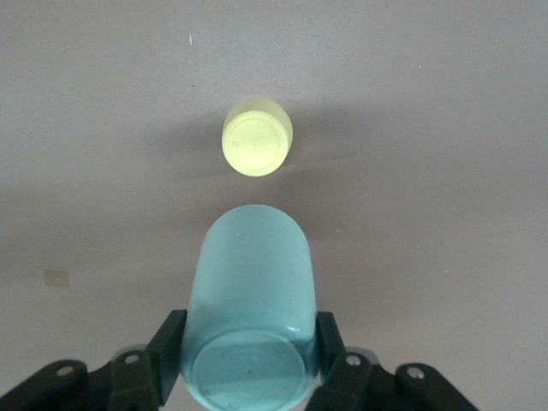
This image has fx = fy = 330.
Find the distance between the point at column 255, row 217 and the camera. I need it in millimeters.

Roughly 190 mm from the viewpoint.

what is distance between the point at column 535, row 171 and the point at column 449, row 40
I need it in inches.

Straight line: 7.3 in.

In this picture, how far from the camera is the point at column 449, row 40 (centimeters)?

Estimated at 33.4 cm.

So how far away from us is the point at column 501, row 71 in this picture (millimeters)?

Looks like 345 mm.

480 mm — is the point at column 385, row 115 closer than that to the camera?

Yes.

